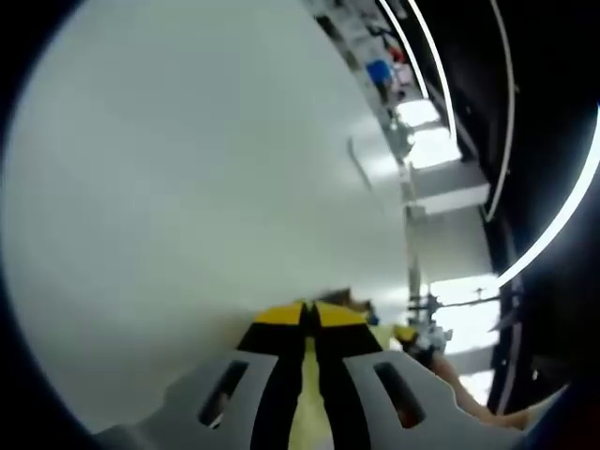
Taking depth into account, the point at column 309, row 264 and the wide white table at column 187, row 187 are 15.6 centimeters apart.
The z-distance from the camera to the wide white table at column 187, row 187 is 12.1 centimeters.
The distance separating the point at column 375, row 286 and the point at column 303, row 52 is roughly 56.8 centimeters.
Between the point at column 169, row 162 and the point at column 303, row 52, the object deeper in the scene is the point at column 303, row 52.
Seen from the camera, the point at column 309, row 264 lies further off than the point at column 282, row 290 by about 4.7 centimeters.
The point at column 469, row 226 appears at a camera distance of 399.1 centimeters.
